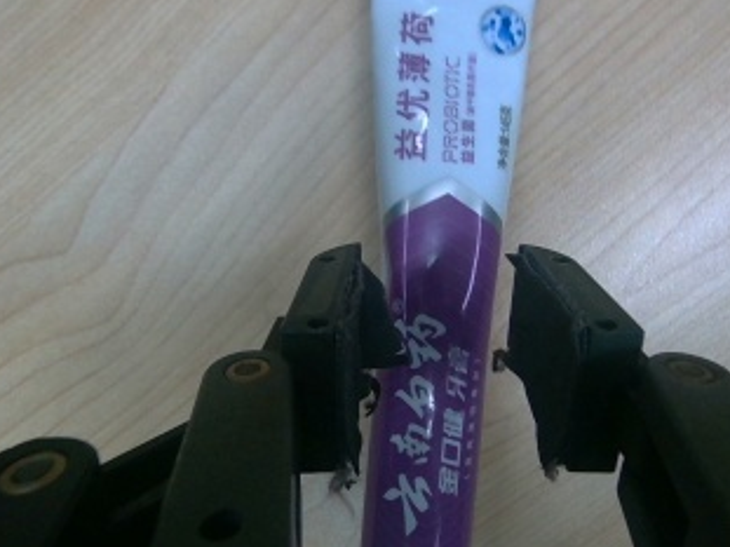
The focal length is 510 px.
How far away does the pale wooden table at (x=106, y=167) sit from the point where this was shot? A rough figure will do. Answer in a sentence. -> The camera is 0.16 meters from the pale wooden table at (x=106, y=167).
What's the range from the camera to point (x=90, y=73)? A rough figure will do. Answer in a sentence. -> It's 0.15 meters away.
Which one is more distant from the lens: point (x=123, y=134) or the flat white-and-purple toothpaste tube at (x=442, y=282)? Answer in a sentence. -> Point (x=123, y=134) sits farther back.
